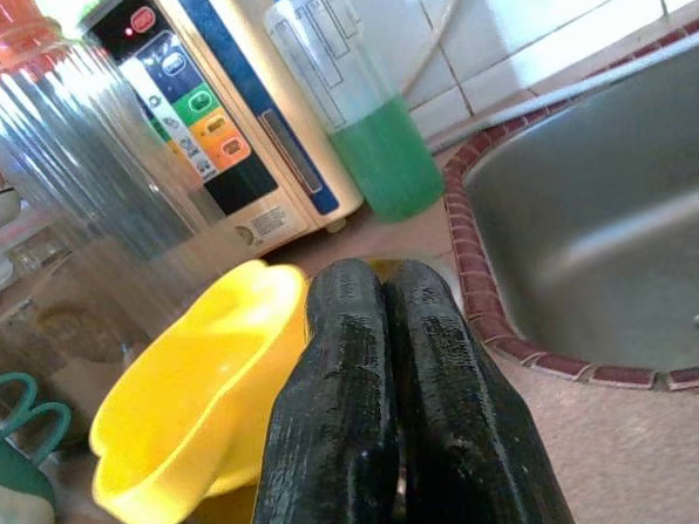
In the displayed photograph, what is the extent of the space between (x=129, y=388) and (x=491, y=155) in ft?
1.07

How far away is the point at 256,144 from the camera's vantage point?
35.0 centimetres

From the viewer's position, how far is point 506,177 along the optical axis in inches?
15.94

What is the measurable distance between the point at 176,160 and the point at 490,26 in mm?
327

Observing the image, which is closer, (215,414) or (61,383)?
(215,414)

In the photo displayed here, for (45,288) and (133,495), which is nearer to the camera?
(133,495)

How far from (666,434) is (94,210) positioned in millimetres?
311

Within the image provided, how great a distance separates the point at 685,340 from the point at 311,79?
1.048 ft

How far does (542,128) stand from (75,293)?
0.38 meters

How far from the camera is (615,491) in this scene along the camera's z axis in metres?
0.12

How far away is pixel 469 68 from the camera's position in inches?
18.60

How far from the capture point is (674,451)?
0.12m

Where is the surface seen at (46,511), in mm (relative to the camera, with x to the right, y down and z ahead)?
(-159, 131, 248)

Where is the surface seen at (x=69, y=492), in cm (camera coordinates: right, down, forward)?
(-16.8, 13.9, 28.3)

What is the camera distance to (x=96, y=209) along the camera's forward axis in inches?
11.71

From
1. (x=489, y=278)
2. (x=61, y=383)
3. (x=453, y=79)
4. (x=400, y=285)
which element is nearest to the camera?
(x=400, y=285)

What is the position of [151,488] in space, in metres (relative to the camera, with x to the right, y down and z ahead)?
(-0.060, 0.069, 0.144)

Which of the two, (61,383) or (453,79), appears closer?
(61,383)

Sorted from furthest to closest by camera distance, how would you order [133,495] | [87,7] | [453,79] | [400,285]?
[453,79] → [87,7] → [133,495] → [400,285]

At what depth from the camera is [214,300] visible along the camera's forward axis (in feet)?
0.83

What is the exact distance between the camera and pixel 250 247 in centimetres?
39.3

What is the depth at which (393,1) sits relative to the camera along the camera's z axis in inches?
17.87

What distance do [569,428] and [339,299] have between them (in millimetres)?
106
